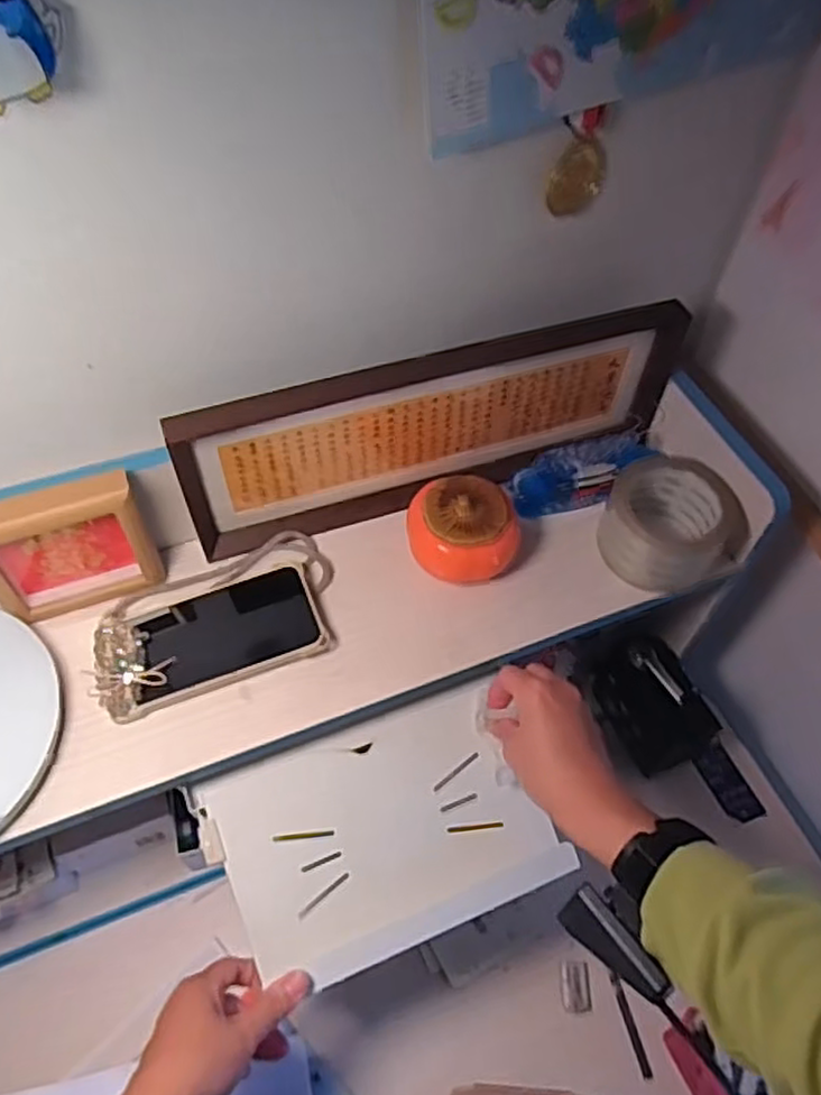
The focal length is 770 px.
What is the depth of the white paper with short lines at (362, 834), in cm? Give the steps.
Edges: (258, 967), (574, 849)
True span ≈ 24.7 cm
Span in pixels = √((574 − 258)² + (967 − 849)²) = 337 px
Depth = focal length × true span ÷ span in pixels = 770 × 24.7 ÷ 337 = 56.4 cm
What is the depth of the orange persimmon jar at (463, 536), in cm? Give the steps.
Edges: (406, 529), (521, 529)
True span ≈ 9.4 cm
Span in pixels = 521 − 406 = 115 px
Depth = focal length × true span ÷ span in pixels = 770 × 9.4 ÷ 115 = 62.9 cm
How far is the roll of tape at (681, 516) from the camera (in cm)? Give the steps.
Edges: (598, 525), (748, 525)
True span ≈ 12.6 cm
Span in pixels = 748 − 598 = 150 px
Depth = focal length × true span ÷ span in pixels = 770 × 12.6 ÷ 150 = 64.7 cm
